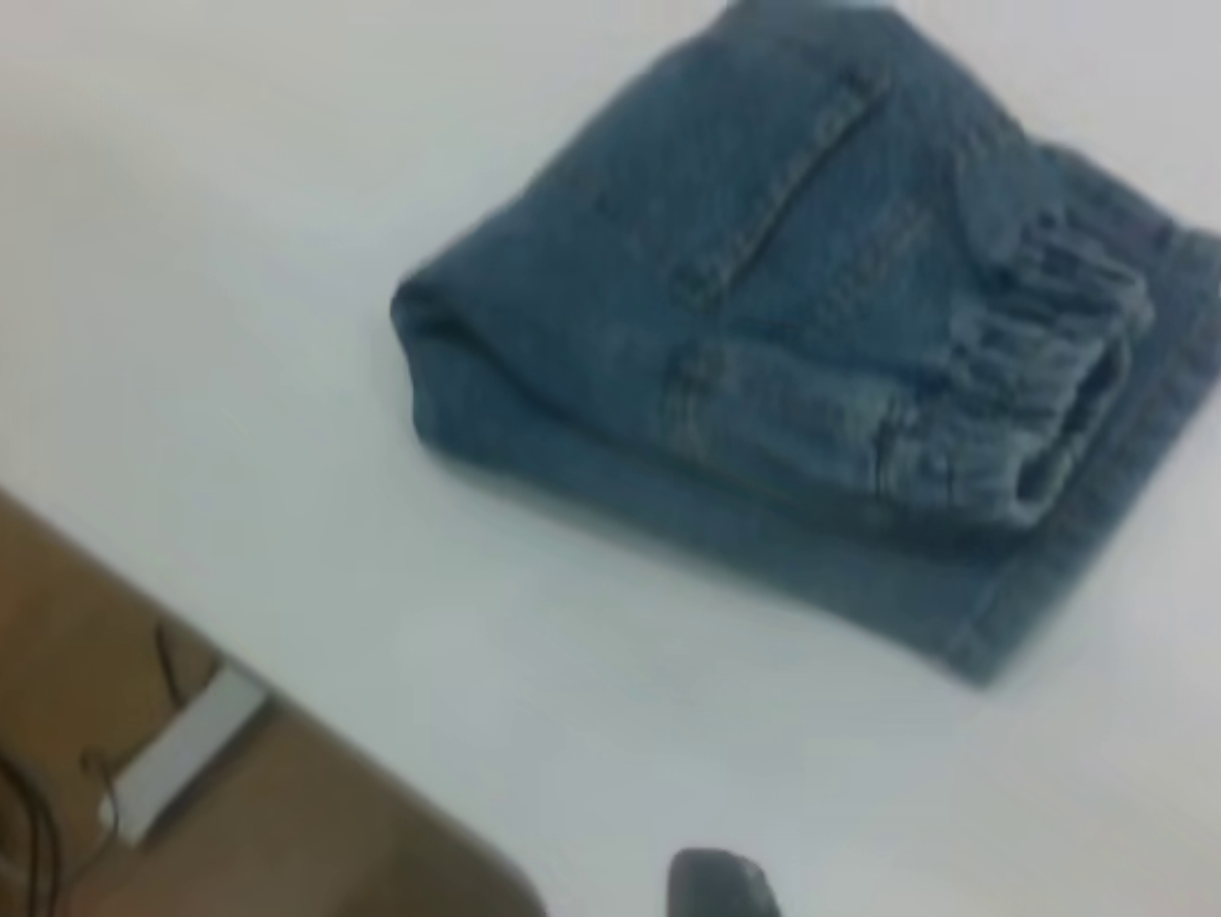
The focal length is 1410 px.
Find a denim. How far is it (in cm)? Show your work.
Position in the image: (806, 319)
Edges: (558, 158), (1107, 533)
Apparent span = sqrt((1107 - 558)^2 + (533 - 158)^2) = 665 px
Actual span: about 25.6 cm
Depth = focal length * actual span / apparent span = 1410 * 25.6 / 665 = 54.3 cm
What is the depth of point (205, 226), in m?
0.63
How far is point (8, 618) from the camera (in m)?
1.64
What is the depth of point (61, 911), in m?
1.45
